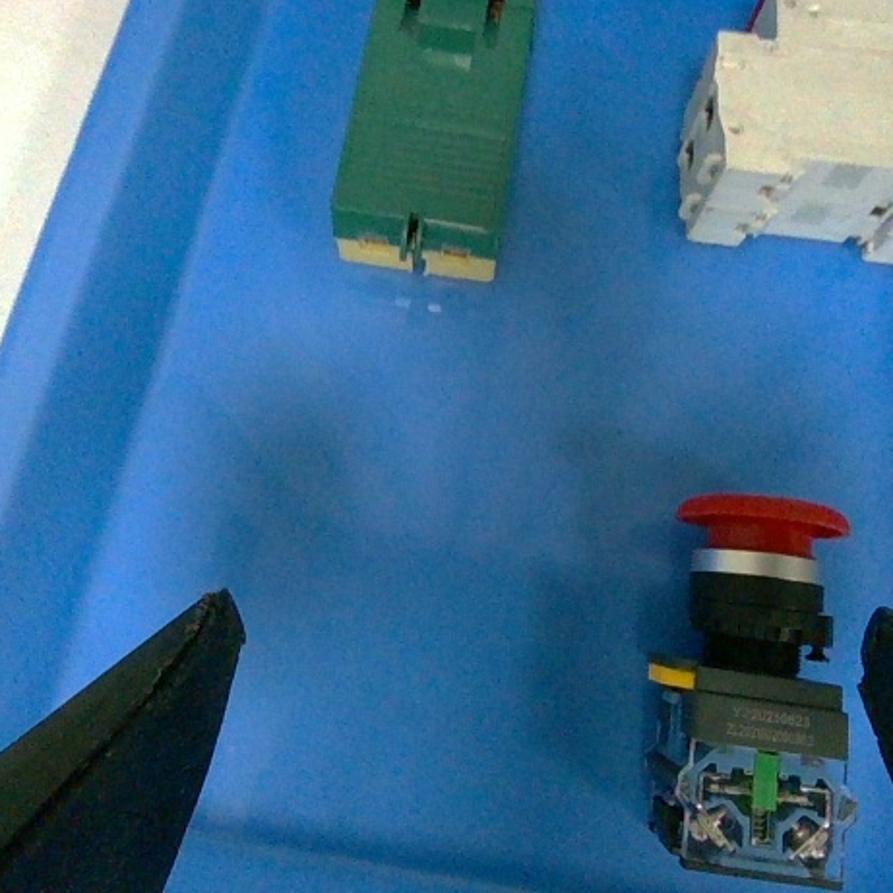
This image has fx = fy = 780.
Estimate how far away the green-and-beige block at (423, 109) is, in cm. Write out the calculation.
Real span: about 4.3 cm
Edges: (355, 99), (518, 125)
Span in the image = sqrt((518 - 355)^2 + (125 - 99)^2) = 165 px
Depth = focal length * real span / span in the image = 780 * 4.3 / 165 = 20.3 cm
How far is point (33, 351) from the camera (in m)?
0.174
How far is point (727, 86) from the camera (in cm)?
19.6
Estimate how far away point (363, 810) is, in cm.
17.7
